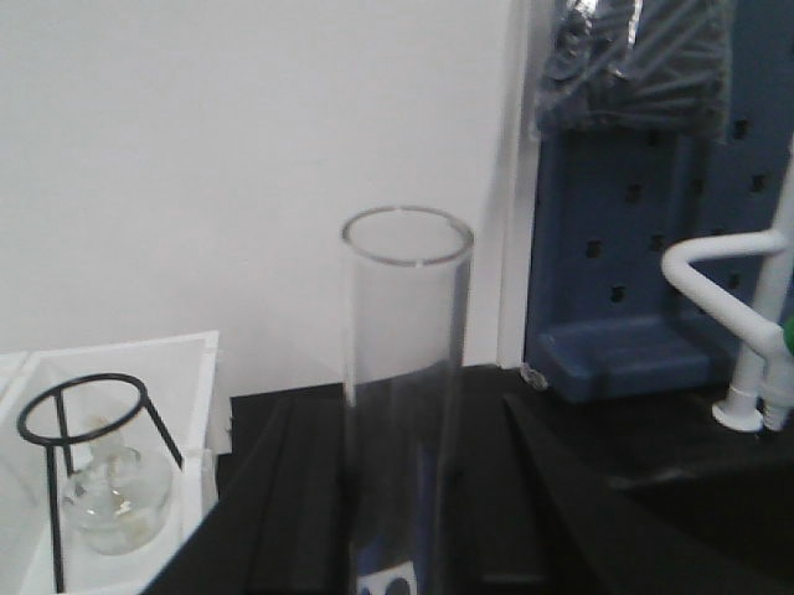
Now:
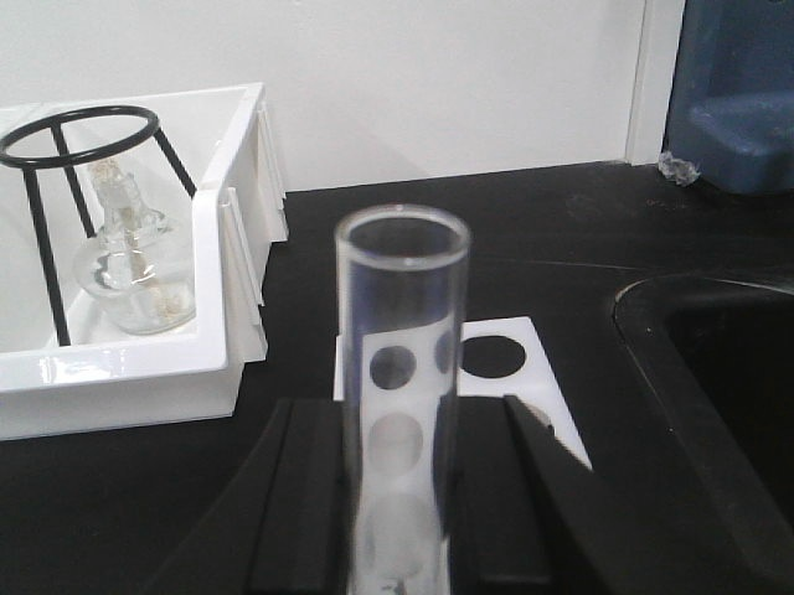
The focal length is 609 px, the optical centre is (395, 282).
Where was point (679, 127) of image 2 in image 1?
[532, 346]
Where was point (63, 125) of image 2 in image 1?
[64, 392]
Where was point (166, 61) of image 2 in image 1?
[131, 302]
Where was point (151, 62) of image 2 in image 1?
[118, 303]
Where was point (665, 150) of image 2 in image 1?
[525, 360]
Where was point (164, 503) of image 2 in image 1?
out of view
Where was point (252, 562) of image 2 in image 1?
on the gripper
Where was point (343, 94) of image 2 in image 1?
[277, 322]
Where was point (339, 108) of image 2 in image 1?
[273, 332]
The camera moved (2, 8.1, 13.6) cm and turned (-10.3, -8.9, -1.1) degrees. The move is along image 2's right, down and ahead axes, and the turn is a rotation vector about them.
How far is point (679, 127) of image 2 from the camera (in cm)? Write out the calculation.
In image 1: (532, 346)
Lens distortion: small
Without the rotation = (532, 346) rotated by (10.3, 8.9, 1.1) degrees = (635, 240)
Parallax in y = 240 - 127 = 113 px
Pixels from centre = 240 - 282 = -42 px
Depth = (focal length * move down - pixels from centre * move ahead) / parallax = (609 * 8.1 - (-42) * 13.6) / 113 = (4932.9 - (-571.2)) / 113 = 5504.1 / 113 = 48.7 cm
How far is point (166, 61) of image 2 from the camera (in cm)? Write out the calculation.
In image 1: (131, 302)
Lens distortion: small
Without the rotation = (131, 302) rotated by (10.3, 8.9, 1.1) degrees = (236, 189)
Parallax in y = 189 - 61 = 128 px
Pixels from centre = 189 - 282 = -93 px
Depth = (focal length * move down - pixels from centre * move ahead) / parallax = (609 * 8.1 - (-93) * 13.6) / 128 = (4932.9 - (-1264.8)) / 128 = 6197.7 / 128 = 48.4 cm
